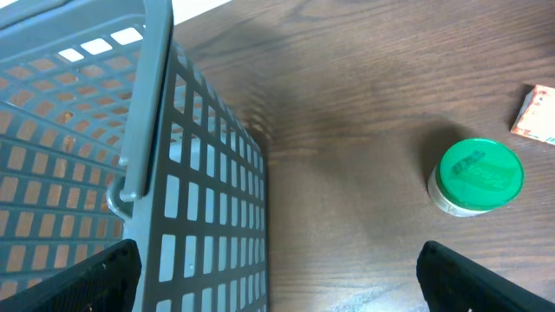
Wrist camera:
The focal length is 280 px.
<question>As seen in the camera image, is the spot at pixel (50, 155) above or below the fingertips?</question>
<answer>Above</answer>
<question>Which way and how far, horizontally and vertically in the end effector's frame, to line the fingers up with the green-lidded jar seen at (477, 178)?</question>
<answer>17.9 cm to the right; 5.6 cm down</answer>
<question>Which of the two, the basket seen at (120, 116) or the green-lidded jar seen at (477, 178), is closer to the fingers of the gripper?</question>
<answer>The green-lidded jar</answer>
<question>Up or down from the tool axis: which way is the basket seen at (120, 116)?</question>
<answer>Down</answer>
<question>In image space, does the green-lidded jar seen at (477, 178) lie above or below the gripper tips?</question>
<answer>Above</answer>
